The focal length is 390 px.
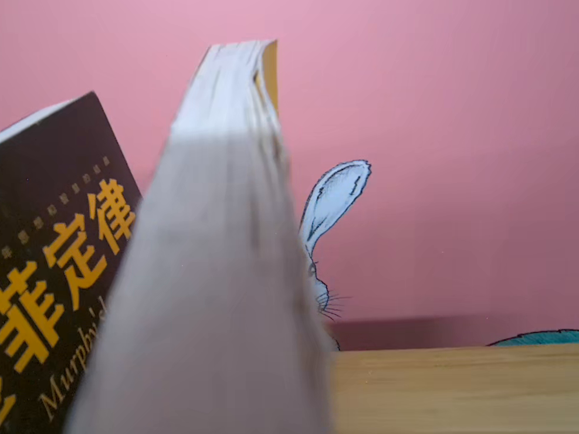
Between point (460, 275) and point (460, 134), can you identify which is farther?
point (460, 275)

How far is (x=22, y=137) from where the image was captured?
117mm

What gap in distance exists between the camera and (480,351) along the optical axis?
0.297 m

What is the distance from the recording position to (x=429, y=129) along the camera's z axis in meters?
0.396

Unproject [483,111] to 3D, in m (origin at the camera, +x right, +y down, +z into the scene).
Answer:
(0.162, -0.087, 0.391)

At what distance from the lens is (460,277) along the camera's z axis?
0.468 metres

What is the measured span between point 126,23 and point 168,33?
4.0cm

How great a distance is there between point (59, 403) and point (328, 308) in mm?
388

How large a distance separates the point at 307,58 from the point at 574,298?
35.9 cm

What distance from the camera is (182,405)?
4.58 inches

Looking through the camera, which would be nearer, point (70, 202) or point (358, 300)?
point (70, 202)

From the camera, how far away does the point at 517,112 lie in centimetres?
39.3

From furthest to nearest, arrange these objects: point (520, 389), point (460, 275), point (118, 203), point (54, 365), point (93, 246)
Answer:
point (460, 275), point (520, 389), point (118, 203), point (93, 246), point (54, 365)

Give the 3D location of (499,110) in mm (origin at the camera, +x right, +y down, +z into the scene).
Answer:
(174, -87, 391)

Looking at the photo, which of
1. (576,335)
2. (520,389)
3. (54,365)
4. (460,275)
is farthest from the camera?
(576,335)

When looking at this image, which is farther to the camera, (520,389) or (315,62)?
(315,62)

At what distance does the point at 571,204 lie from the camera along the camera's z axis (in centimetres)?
43.4

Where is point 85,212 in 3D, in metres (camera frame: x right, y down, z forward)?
(-0.081, -0.001, 0.143)

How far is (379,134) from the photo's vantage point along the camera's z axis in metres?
0.396

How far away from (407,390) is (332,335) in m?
0.231

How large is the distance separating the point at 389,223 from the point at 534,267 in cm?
14.9

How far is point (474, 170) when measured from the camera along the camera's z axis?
0.415m

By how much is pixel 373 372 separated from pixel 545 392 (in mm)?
92
